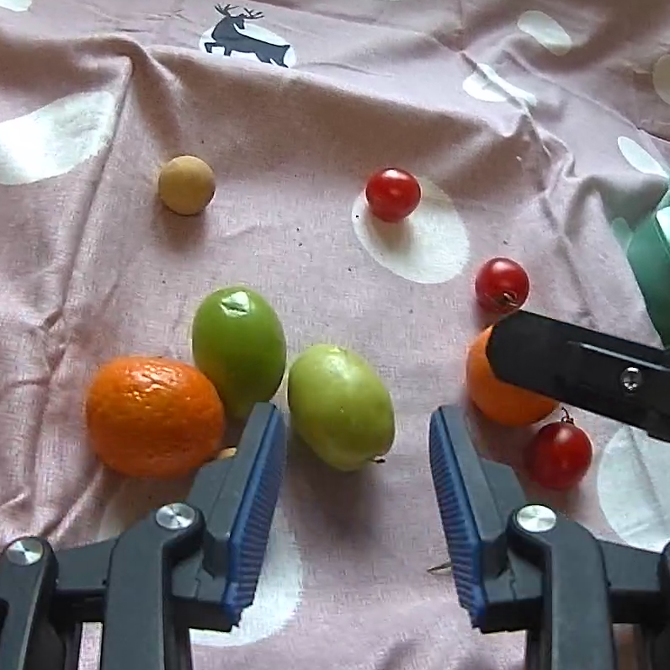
Prompt: To widen the gap between the small tan fruit near (188, 178) and the green fruit near (342, 414) by moving only the green fruit near (342, 414), should it be shoved left or right in the image?
Response: Right

Prompt: Sorting by position in the frame with the highest in the image listed first, which of the small tan fruit near (188, 178) or the green fruit near (342, 414) comes first?
Response: The small tan fruit

